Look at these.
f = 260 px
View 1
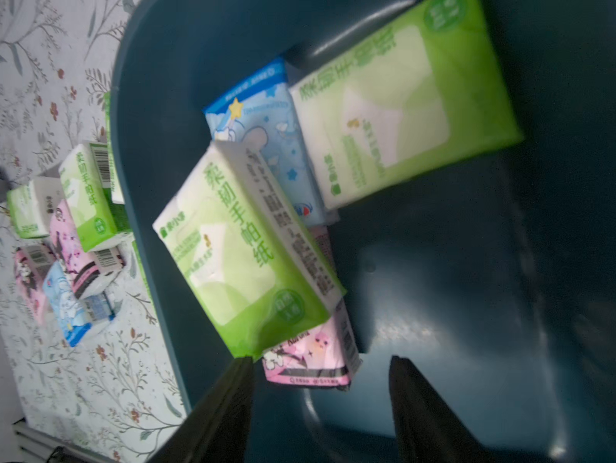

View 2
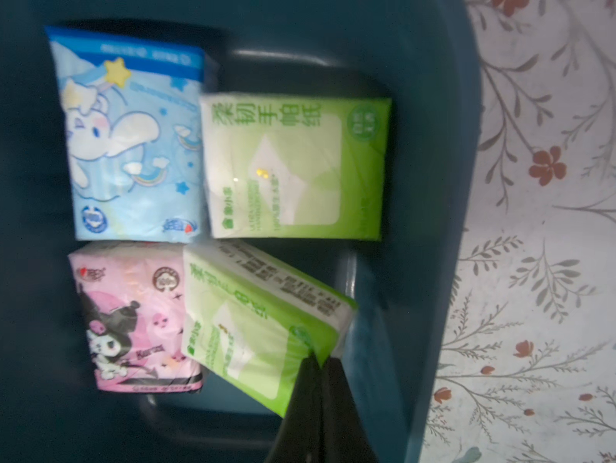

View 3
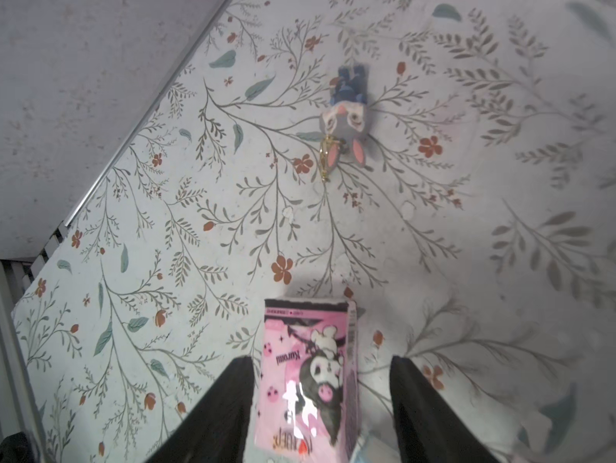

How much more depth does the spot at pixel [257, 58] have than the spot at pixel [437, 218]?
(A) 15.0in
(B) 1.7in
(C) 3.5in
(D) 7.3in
(C) 3.5in
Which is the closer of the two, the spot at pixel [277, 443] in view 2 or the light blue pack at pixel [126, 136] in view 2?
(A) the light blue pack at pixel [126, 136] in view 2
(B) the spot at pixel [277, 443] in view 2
(B) the spot at pixel [277, 443] in view 2
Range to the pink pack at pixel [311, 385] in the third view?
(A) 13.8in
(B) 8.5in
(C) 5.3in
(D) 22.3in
(C) 5.3in
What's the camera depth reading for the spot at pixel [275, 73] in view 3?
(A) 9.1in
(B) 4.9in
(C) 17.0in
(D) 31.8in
(A) 9.1in
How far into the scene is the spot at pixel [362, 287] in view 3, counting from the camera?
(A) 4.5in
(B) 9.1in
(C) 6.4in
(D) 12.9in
(C) 6.4in
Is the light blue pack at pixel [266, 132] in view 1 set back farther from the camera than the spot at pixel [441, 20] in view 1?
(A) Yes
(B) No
(A) Yes
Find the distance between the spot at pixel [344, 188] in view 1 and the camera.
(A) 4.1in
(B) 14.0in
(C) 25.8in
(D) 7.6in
(A) 4.1in
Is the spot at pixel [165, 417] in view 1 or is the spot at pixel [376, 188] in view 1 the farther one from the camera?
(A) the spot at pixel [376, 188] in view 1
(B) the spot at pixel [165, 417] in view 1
(B) the spot at pixel [165, 417] in view 1
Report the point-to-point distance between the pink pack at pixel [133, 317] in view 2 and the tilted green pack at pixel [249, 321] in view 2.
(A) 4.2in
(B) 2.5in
(B) 2.5in
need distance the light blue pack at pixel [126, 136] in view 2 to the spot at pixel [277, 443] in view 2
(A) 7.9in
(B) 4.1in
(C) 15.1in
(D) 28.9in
(B) 4.1in
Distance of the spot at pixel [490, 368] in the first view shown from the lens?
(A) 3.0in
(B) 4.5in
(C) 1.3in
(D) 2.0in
(B) 4.5in
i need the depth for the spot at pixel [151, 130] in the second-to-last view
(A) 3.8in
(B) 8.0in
(A) 3.8in
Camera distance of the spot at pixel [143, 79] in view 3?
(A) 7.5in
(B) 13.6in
(B) 13.6in
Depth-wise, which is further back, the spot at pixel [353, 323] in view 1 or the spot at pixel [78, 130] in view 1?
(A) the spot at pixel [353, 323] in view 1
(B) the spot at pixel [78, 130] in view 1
(B) the spot at pixel [78, 130] in view 1
